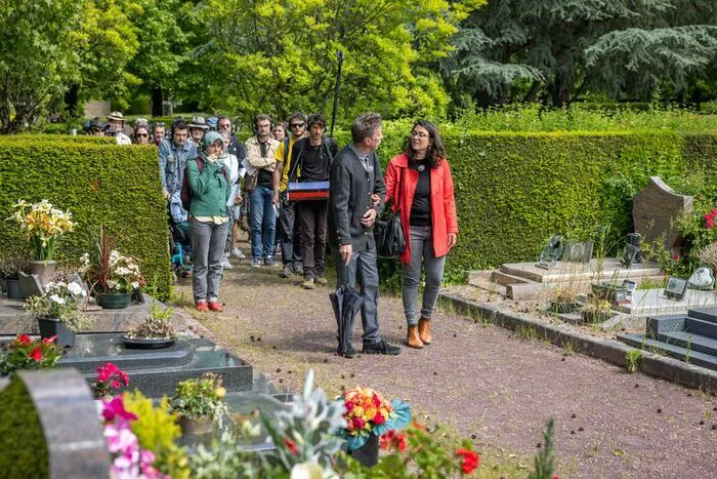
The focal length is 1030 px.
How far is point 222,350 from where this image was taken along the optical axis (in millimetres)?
7992

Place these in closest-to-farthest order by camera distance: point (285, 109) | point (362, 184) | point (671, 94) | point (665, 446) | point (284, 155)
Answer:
point (665, 446) < point (362, 184) < point (284, 155) < point (285, 109) < point (671, 94)

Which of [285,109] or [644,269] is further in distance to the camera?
[285,109]

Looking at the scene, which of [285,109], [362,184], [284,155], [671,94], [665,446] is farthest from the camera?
[671,94]

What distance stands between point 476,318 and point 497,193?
7.23 feet

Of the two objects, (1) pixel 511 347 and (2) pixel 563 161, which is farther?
(2) pixel 563 161

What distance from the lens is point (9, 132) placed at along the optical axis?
1631 centimetres

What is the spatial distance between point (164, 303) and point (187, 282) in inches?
62.4

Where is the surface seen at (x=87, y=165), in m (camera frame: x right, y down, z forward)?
(-2.71, -0.74, 10.28)

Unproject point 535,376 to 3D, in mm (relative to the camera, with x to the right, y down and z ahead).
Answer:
(1495, 1161, 8695)

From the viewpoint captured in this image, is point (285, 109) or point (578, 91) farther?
point (578, 91)

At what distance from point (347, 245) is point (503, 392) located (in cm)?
180

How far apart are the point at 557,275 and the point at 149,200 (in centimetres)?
471

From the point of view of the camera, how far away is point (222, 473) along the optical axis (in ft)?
12.0

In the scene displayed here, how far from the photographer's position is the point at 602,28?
22.5 meters

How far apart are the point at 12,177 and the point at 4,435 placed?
695 centimetres

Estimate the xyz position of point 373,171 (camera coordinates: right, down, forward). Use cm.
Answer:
(13, -60, 909)

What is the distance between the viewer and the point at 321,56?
17797mm

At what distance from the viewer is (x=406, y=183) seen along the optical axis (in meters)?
9.25

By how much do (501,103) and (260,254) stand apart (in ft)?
36.4

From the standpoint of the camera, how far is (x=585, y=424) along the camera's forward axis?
24.3 feet

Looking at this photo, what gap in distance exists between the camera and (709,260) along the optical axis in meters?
11.9

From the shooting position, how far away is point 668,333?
9344mm
